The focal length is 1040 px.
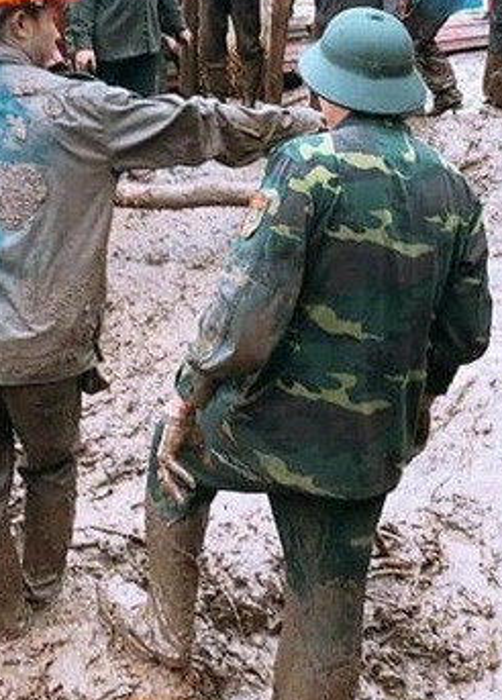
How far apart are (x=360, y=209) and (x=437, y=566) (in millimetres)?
1817

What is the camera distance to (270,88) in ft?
24.5

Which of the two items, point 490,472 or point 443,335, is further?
point 490,472

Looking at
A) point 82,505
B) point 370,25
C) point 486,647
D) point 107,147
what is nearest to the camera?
point 370,25

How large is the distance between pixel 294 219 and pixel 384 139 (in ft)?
0.96

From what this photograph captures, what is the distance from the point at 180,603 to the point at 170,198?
193cm

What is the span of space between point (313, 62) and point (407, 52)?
225mm

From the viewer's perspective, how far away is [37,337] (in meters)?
2.89

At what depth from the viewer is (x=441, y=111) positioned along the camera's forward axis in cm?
805

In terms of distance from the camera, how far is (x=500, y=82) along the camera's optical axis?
8219mm

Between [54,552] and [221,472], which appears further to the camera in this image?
[54,552]

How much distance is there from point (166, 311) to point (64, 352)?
284 centimetres

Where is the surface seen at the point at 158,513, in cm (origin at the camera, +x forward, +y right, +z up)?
(300, -26, -45)

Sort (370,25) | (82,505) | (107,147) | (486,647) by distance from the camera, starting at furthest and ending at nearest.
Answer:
(82,505) → (486,647) → (107,147) → (370,25)

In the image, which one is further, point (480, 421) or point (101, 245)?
point (480, 421)

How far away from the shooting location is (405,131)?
2434mm

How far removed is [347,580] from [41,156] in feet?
4.51

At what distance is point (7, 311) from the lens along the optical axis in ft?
9.38

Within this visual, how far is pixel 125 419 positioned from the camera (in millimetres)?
4825

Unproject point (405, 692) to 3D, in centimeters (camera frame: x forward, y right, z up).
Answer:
(327, 47, -102)

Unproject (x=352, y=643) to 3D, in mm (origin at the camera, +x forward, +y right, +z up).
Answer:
(2812, 268, -757)

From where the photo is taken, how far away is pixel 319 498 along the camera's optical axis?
2616mm

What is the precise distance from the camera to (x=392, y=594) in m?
3.58
